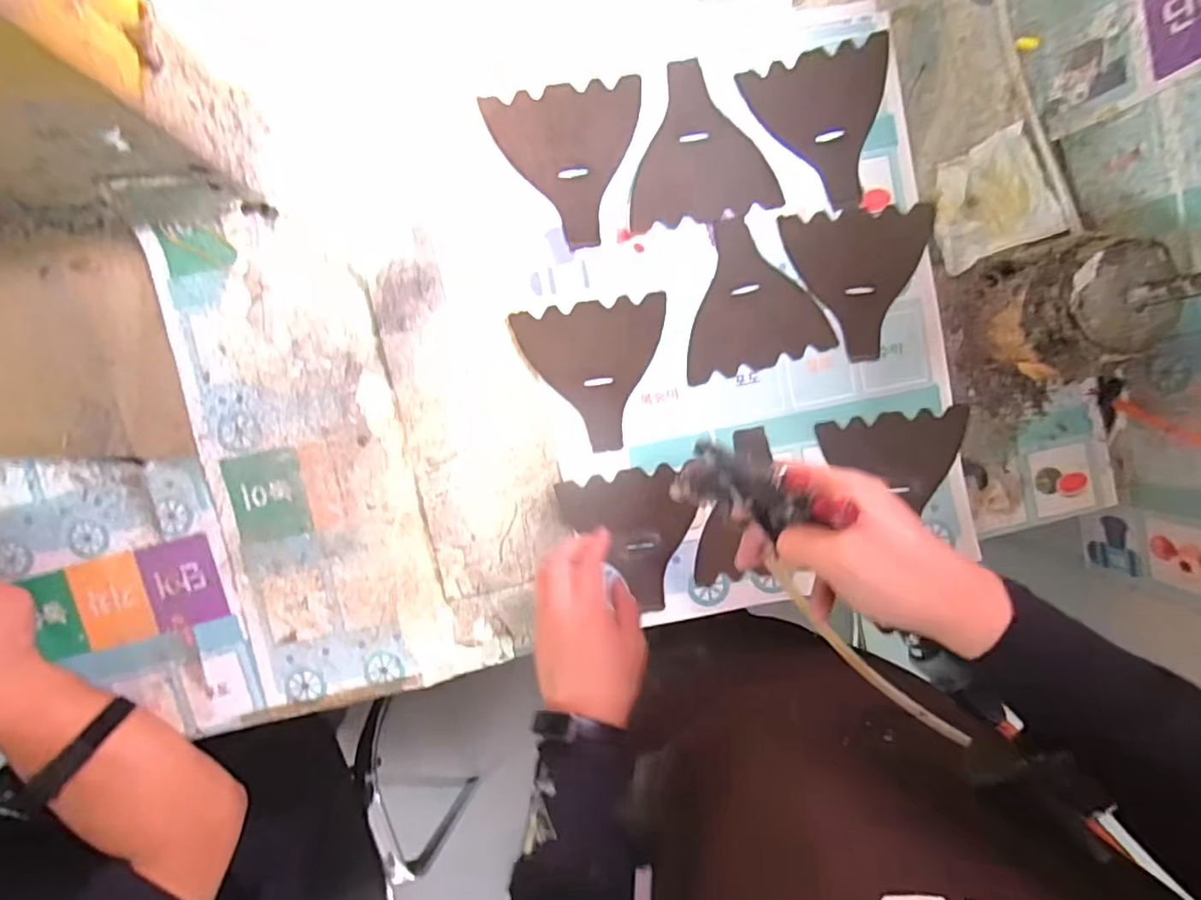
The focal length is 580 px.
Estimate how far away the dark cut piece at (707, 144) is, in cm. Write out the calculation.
Endpoints: (695, 59), (696, 222)
Real size ≈ 14.5 cm
Size in pixels = √((696 − 695)² + (222 − 59)²) = 163 px
Distance = focal length × real size / size in pixels = 580 × 14.5 / 163 = 51.6 cm
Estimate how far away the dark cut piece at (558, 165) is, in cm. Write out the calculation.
Endpoints: (569, 84), (570, 249)
Real size ≈ 14.7 cm
Size in pixels = √((570 − 569)² + (249 − 84)²) = 165 px
Distance = focal length × real size / size in pixels = 580 × 14.7 / 165 = 51.7 cm
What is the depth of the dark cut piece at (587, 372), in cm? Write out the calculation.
Endpoints: (594, 301), (594, 452)
Real size ≈ 14.0 cm
Size in pixels = 452 − 301 = 151 px
Distance = focal length × real size / size in pixels = 580 × 14.0 / 151 = 53.8 cm
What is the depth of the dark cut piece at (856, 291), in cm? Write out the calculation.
Endpoints: (855, 208), (855, 362)
Real size ≈ 14.2 cm
Size in pixels = 362 − 208 = 154 px
Distance = focal length × real size / size in pixels = 580 × 14.2 / 154 = 53.5 cm
